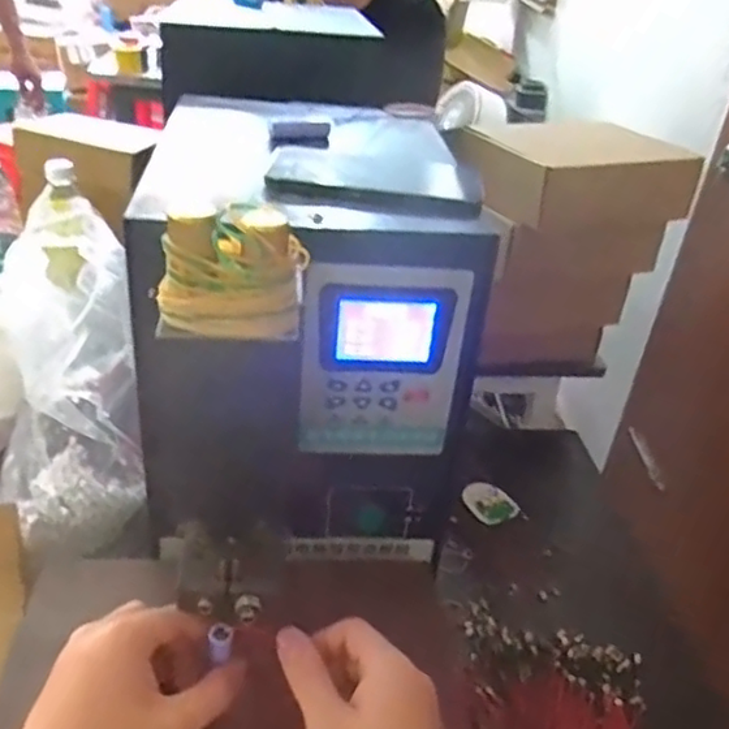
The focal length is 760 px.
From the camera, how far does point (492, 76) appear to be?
2002 mm

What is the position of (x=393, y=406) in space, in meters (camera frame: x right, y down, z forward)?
(0.021, 0.030, 0.536)

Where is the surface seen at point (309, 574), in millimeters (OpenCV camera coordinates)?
(-40, 151, 546)

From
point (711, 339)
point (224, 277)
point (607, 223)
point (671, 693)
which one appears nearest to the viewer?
point (224, 277)

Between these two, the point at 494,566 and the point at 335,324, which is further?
the point at 494,566

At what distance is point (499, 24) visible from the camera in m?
2.495

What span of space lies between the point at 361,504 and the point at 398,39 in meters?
1.221

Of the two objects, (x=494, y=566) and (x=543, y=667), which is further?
(x=494, y=566)

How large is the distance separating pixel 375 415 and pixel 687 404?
79.4cm

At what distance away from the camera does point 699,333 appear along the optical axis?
1135 mm

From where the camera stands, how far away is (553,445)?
0.869 metres

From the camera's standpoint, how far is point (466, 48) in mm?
2186

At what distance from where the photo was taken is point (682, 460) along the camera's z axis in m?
1.151

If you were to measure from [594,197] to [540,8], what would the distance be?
4.602 ft

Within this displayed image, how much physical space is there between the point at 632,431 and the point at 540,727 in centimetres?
78.4

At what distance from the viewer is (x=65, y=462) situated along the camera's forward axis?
584 millimetres

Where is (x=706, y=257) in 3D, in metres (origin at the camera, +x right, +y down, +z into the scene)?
(0.499, -0.157, 1.108)

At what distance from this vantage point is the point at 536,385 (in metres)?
0.984

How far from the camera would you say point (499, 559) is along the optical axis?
75.0cm

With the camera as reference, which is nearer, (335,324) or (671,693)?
(335,324)

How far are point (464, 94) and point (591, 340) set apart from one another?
39.06 inches

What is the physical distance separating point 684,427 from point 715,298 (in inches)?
8.05

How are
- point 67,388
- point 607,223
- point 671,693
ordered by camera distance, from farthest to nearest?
1. point 607,223
2. point 671,693
3. point 67,388
